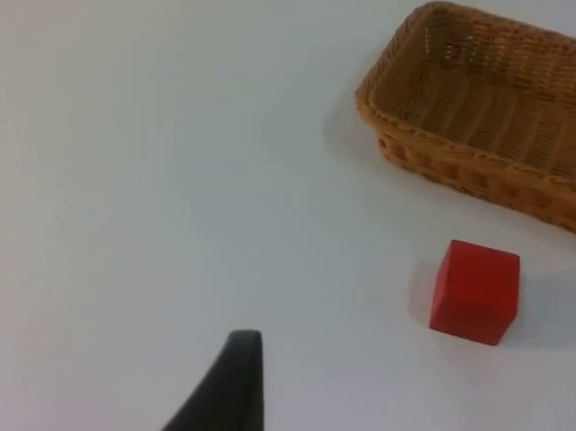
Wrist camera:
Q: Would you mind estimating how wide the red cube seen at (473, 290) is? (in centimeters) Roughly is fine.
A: Probably around 6 centimeters.
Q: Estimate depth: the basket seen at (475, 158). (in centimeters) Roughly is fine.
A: It's roughly 47 centimeters from the lens.
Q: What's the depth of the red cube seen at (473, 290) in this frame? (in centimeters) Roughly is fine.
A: Roughly 41 centimeters from the viewpoint.
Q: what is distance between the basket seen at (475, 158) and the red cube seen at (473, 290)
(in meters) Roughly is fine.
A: About 0.11 meters, straight-line.
